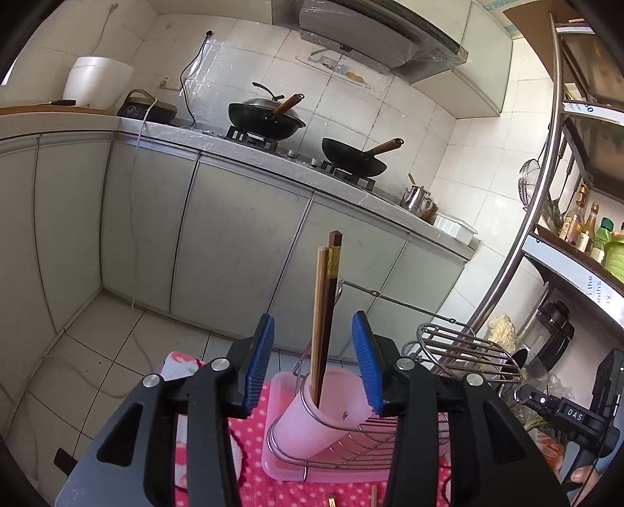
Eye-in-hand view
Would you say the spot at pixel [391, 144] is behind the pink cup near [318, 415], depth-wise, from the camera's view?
yes
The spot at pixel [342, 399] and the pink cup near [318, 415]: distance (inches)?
1.2
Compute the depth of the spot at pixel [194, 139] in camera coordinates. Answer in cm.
61.1
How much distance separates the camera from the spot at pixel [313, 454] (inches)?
7.5
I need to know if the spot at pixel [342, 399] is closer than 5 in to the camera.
no
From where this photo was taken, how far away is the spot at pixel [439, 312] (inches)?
40.7
